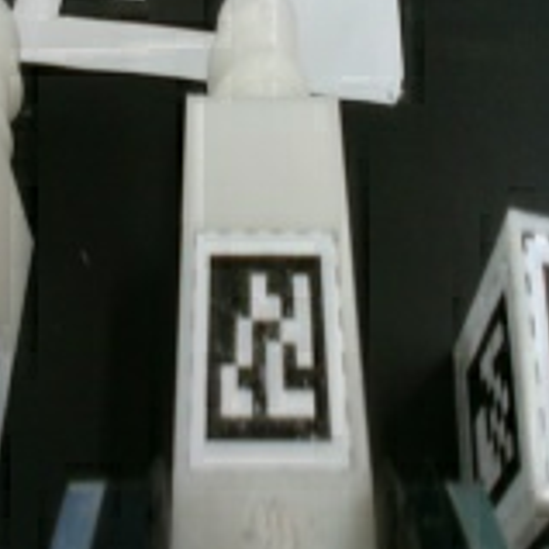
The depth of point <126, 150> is 5.4 in.
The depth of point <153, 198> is 5.2 in.
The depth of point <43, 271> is 4.9 in.
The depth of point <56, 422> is 4.5 in.
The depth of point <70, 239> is 5.0 in.
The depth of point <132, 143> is 5.4 in.
